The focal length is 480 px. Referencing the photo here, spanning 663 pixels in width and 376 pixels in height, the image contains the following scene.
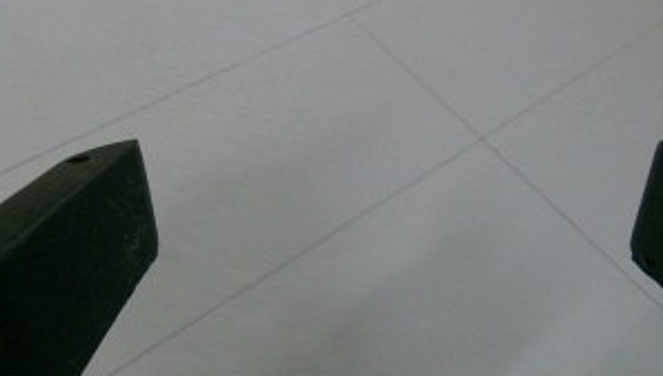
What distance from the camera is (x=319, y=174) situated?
185 millimetres

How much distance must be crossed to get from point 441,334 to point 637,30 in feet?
0.595

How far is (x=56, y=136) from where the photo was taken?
19.7 centimetres

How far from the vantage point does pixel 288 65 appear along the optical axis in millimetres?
216

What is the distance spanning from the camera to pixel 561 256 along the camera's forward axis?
0.536ft

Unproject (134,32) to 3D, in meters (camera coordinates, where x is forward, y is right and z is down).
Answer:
(0.229, -0.090, -0.072)

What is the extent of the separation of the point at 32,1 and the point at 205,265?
0.565ft

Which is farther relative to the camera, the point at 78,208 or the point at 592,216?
the point at 592,216

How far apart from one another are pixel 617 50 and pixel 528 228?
0.364 feet

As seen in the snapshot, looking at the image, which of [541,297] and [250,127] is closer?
[541,297]

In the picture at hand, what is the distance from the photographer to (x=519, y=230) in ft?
0.556

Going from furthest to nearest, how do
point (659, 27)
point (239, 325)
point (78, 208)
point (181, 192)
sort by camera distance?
1. point (659, 27)
2. point (181, 192)
3. point (239, 325)
4. point (78, 208)

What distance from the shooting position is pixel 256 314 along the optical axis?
15.6cm

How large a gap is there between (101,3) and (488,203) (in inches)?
8.05

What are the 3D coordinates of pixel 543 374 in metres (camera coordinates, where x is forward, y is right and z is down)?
(0.143, 0.065, 0.057)

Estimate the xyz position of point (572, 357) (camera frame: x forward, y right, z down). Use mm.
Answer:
(145, 76, 53)

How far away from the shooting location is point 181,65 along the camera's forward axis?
0.217 metres

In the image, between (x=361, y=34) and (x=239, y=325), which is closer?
(x=239, y=325)

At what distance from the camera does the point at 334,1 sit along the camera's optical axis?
0.784 feet

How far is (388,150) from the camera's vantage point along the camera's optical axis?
0.623ft

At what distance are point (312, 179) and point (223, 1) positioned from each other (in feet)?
0.375

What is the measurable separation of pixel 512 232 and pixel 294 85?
0.355ft

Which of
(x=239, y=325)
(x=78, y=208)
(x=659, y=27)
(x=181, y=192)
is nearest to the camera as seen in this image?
(x=78, y=208)
